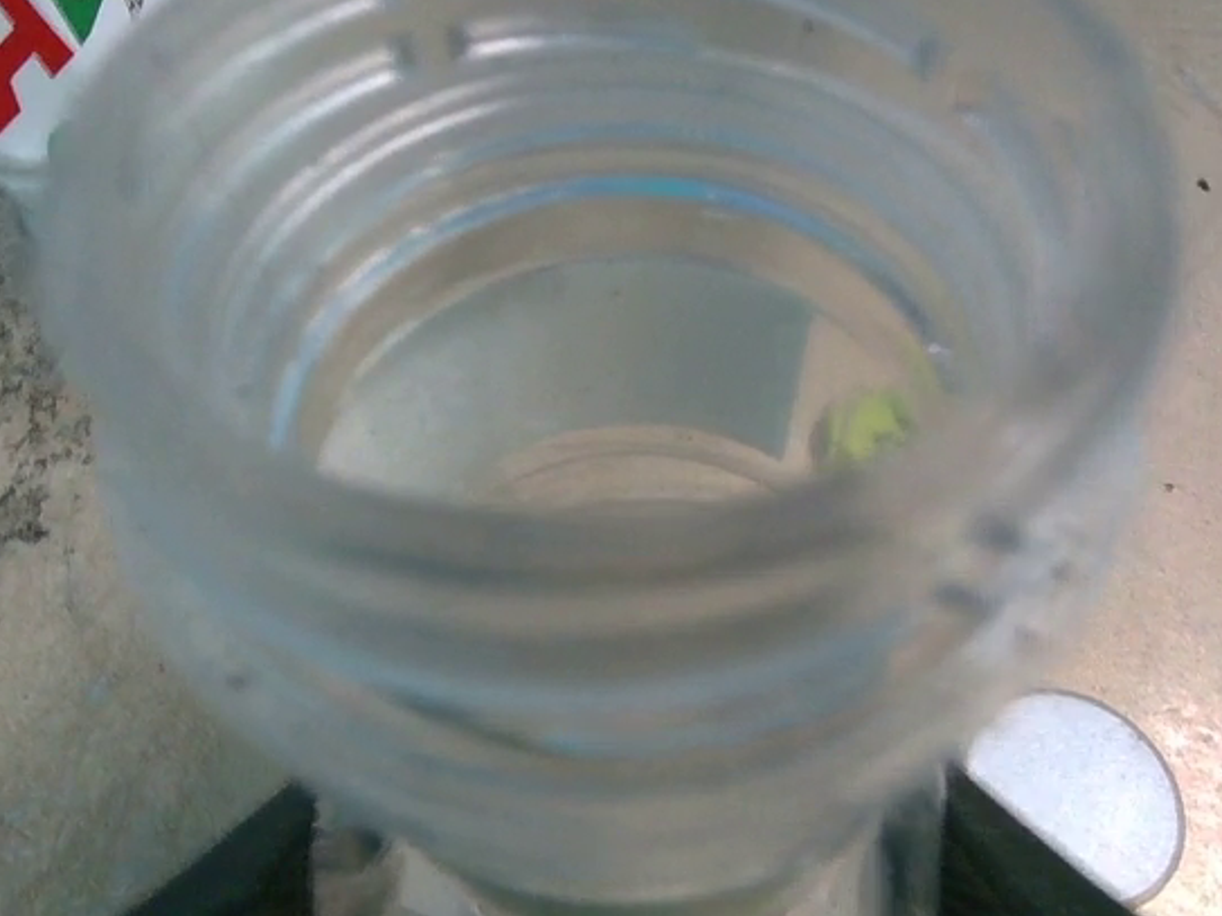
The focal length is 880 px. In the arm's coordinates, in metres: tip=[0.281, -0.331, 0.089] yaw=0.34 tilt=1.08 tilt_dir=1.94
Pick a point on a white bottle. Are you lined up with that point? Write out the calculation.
White bottle: pixel (10, 10)
Spot straight below the gripper: (654, 895)
Error right in the picture ≈ -0.115 m
Error up in the picture ≈ 0.138 m
Picture right, in the arm's axes = (cos(yaw), sin(yaw)) = (cos(0.34), sin(0.34)) = (0.943, 0.333)
Picture up, in the arm's axes = (-sin(yaw), cos(yaw)) = (-0.333, 0.943)
Move = error right × picture right + error up × picture up = -0.115 × (0.943, 0.333) + 0.138 × (-0.333, 0.943) = (-0.154, 0.092) m
Goal = tip + move = (0.281, -0.331) + (-0.154, 0.092) = (0.127, -0.239) m
Length of the move = √((-0.154)² + 0.092²) = 0.179 m
Lined up (within 0.02 m)? 0.179 ≥ 0.02, so no
